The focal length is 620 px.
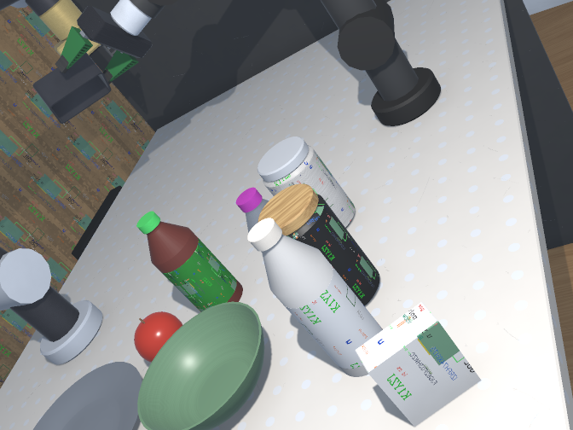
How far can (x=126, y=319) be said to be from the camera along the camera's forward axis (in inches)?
40.22

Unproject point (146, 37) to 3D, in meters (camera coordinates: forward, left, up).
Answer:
(1.033, 0.237, 0.300)

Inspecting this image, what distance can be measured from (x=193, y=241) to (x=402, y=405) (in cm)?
38.2

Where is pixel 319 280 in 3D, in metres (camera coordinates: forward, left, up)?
(0.572, -0.030, -0.060)

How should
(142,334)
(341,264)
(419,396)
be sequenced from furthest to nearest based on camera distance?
1. (142,334)
2. (341,264)
3. (419,396)

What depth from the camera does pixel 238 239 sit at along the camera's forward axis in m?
0.997

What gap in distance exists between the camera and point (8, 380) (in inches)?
43.96

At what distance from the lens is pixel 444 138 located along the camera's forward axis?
861 millimetres

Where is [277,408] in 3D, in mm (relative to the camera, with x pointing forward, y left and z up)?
(670, 10, -210)

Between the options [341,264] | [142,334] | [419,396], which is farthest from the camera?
[142,334]

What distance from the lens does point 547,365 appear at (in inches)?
20.71

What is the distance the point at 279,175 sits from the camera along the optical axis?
78.3 centimetres

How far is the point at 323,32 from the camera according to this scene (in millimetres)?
1462

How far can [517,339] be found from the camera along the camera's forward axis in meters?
0.561

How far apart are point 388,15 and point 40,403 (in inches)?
32.00

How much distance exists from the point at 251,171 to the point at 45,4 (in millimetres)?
503

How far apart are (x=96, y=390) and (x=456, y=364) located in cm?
57.3

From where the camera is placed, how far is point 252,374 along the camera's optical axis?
662mm

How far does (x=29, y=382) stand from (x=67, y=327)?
134 mm

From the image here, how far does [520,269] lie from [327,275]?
195 millimetres

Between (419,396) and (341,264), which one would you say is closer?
(419,396)

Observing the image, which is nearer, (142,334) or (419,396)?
(419,396)

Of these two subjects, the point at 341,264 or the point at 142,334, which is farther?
the point at 142,334
